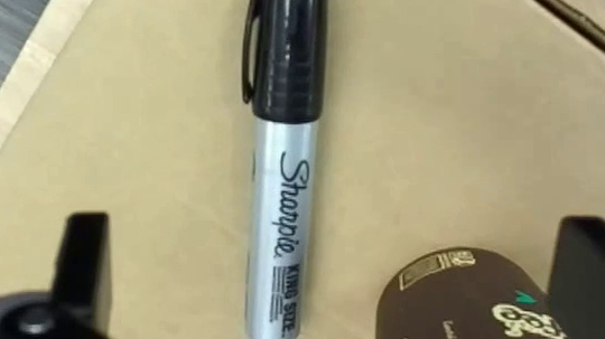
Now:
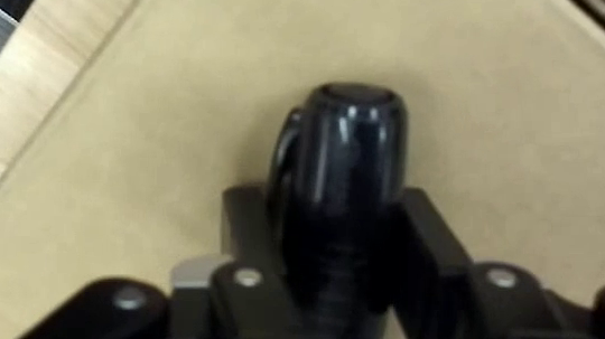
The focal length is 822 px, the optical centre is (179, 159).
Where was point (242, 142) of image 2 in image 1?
[213, 5]
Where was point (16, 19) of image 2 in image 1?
hidden
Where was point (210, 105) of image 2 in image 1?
out of view
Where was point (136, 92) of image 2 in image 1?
out of view
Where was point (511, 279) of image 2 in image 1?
on the gripper
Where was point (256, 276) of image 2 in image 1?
on the gripper
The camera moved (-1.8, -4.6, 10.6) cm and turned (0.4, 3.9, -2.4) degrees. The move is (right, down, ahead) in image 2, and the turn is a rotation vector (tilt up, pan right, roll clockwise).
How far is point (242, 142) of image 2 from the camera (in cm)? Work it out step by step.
Same point in image 1: (213, 5)
Lens distortion: small
Without the rotation = (213, 5) rotated by (-0.4, -3.9, 2.4) degrees = (163, 11)
Shift in y = 11 - 142 = -131 px
Pixels from centre = 11 - 159 = -148 px
Depth = (focal length * move down - pixels from centre * move ahead) / shift = (822 * (-4.6) - (-148) * 10.6) / (-131) = (-3781.2 - (-1568.8)) / (-131) = -2212.4 / (-131) = 16.9 cm
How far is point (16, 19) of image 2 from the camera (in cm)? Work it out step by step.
Same point in image 1: hidden, so can't triangulate
Depth by eye ≈ 115.4 cm
